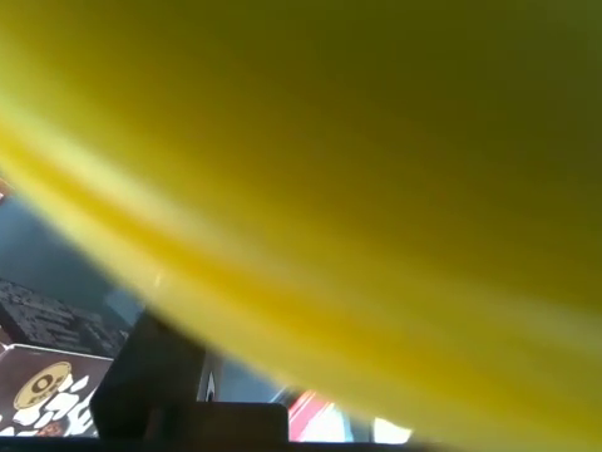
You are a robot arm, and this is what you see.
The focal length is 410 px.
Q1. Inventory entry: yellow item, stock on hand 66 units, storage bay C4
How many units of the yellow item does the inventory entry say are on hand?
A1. 66 units

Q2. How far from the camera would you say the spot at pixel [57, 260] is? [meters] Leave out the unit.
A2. 0.260

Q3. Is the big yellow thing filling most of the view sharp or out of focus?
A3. Out of focus

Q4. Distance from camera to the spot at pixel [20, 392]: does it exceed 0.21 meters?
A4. No

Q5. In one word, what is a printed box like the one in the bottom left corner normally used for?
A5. Packaging

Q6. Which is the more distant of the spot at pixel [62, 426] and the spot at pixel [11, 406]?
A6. spot at pixel [62, 426]

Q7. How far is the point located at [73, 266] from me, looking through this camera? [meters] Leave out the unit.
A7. 0.260

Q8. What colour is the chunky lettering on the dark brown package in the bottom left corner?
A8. White

